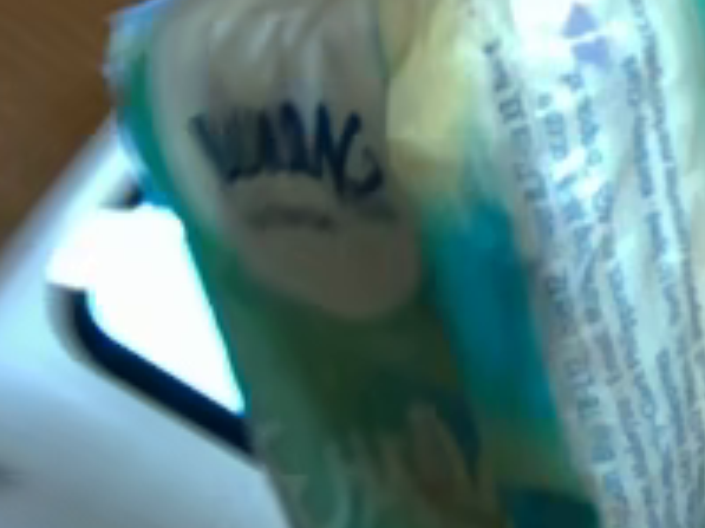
(1) Which lies at the greater depth: pixel (433, 171) or pixel (249, 299)? Reply in plain English.
Solution: Between pixel (433, 171) and pixel (249, 299), the object deeper in the scene is pixel (249, 299).
(2) If I'm looking through this camera, how far away is pixel (313, 157)? Measure in centimetres. Reply in plain English.
Solution: Pixel (313, 157) sits 8.3 cm from the camera.
(3) What's the z-distance of pixel (384, 154) from the camera? Measure in centimetres. Reply in plain English.
Solution: The camera is separated from pixel (384, 154) by 7.7 cm.
(4) quick q: pixel (685, 285) under 20 cm from the cam? Return a boolean.
Solution: true
(5) Is pixel (604, 497) farther from the camera than pixel (313, 437), or is it the other way around? Reply in plain English.
Solution: Of the two, pixel (604, 497) and pixel (313, 437), the farther is pixel (313, 437).
